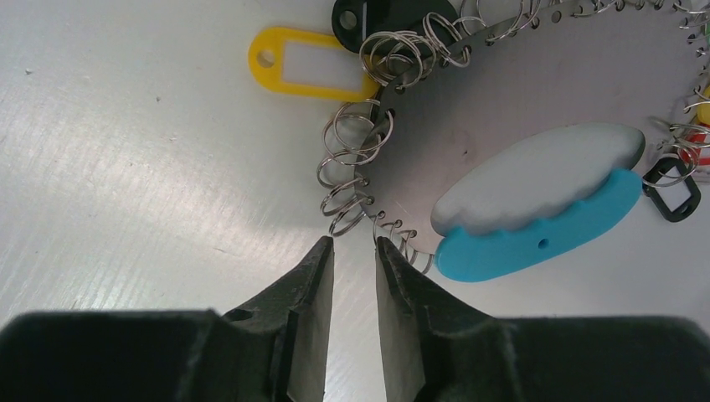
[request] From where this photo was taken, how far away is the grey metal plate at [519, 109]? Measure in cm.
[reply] 15.5 centimetres
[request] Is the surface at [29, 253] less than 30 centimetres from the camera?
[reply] yep
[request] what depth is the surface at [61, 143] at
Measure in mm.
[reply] 125 millimetres
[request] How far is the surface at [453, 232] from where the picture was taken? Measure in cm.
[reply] 17.7 centimetres
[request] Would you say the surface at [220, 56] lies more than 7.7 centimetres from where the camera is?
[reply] yep
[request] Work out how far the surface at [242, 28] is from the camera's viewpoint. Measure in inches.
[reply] 4.9 inches
